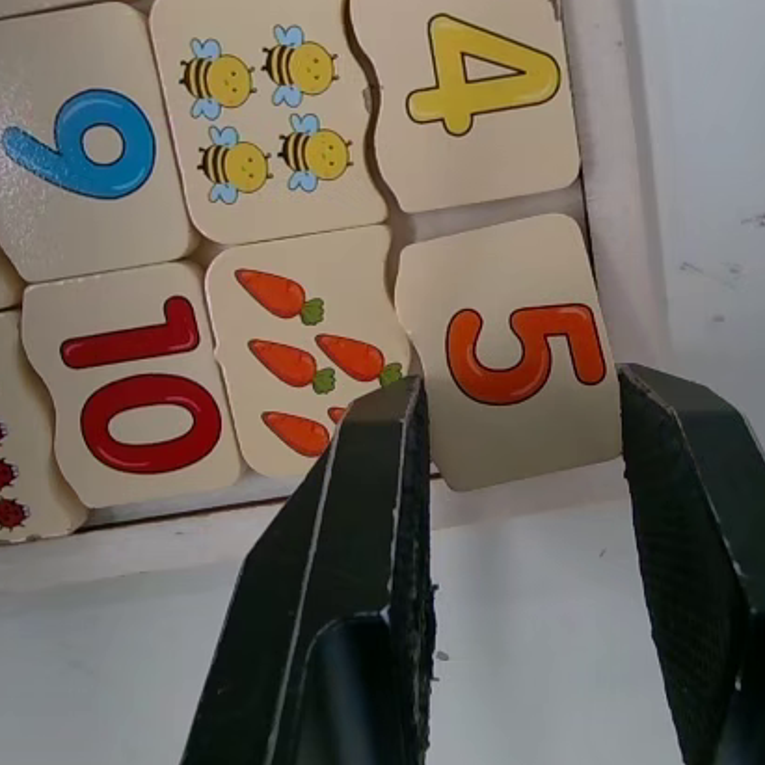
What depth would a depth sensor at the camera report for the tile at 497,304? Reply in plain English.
The camera is separated from the tile at 497,304 by 10.6 centimeters.
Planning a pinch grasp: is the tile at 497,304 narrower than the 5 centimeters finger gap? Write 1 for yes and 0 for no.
1
